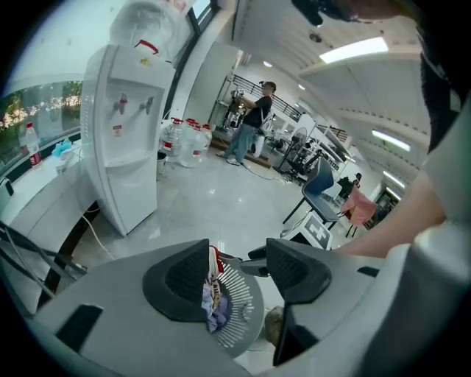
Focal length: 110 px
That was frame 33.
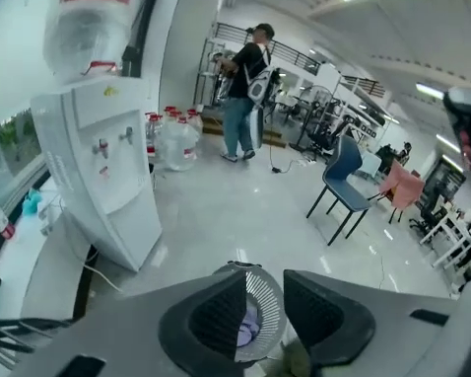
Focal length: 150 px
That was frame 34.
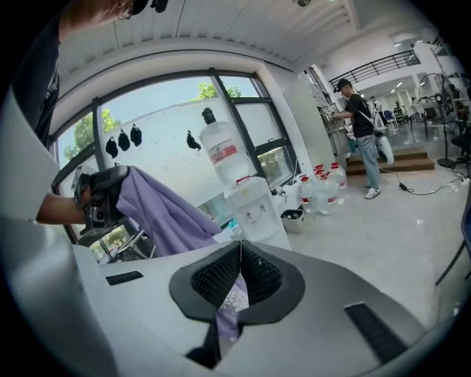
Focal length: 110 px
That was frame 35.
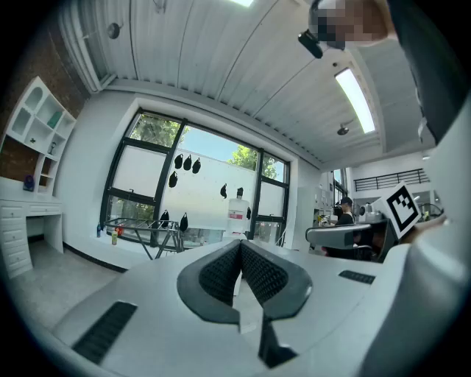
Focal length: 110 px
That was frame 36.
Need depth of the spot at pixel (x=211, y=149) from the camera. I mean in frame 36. ~2.0 metres.
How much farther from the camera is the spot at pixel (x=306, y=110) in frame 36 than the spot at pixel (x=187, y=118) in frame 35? 0.3 metres.
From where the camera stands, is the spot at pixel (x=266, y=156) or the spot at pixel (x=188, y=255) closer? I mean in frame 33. The spot at pixel (x=188, y=255).
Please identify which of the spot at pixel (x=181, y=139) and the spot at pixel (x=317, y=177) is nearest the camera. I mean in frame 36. The spot at pixel (x=181, y=139).
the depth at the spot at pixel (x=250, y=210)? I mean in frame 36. ~2.1 metres.
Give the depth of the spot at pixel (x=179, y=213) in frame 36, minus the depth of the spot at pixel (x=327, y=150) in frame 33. -1.3 metres.
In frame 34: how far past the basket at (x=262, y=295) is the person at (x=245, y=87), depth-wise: ~0.8 metres.
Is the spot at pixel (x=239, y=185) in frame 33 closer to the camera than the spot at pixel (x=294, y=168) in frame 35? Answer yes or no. Yes.
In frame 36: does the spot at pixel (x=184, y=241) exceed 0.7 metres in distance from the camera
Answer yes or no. Yes.
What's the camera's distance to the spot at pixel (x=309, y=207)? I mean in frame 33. ~1.9 metres.
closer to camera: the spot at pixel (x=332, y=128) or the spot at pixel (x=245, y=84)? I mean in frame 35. The spot at pixel (x=332, y=128).
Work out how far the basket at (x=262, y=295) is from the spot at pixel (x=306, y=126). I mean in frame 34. ~3.4 metres.
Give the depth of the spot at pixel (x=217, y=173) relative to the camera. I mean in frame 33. ~1.5 metres.
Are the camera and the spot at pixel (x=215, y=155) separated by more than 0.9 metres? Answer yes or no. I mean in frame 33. Yes.
